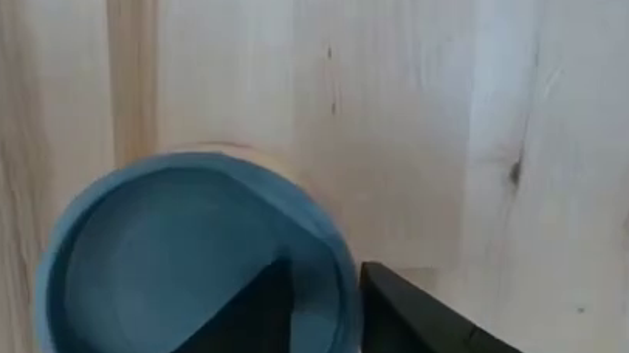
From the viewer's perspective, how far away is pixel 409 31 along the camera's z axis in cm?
11.1

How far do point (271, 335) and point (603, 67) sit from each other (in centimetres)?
9.5

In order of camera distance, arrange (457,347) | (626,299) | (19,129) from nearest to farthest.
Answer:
(457,347) < (19,129) < (626,299)

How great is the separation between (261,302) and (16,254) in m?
0.07

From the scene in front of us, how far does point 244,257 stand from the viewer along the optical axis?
0.361ft

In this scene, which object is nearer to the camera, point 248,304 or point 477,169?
point 248,304

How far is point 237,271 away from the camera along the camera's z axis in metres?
0.11

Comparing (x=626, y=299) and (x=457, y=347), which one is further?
(x=626, y=299)

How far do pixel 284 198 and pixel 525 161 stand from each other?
5.6cm

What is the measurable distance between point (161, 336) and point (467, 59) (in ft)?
0.30

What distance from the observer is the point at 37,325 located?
0.11 meters

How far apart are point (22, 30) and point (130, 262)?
54 millimetres

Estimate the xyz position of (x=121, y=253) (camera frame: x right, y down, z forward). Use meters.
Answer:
(-0.043, 0.017, 0.108)

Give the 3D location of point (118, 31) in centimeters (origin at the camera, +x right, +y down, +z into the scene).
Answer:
(-4.2, -3.1, 10.4)

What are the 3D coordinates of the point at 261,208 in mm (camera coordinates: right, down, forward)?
(-12, 7, 109)

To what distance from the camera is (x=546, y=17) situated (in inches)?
4.48

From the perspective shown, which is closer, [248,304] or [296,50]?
[248,304]

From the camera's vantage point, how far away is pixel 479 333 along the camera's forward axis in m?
0.07

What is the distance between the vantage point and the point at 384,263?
0.12 metres

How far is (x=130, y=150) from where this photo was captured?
108 mm

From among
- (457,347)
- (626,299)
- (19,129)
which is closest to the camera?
(457,347)

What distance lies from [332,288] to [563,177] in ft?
0.20

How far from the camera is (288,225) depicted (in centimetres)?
10.9
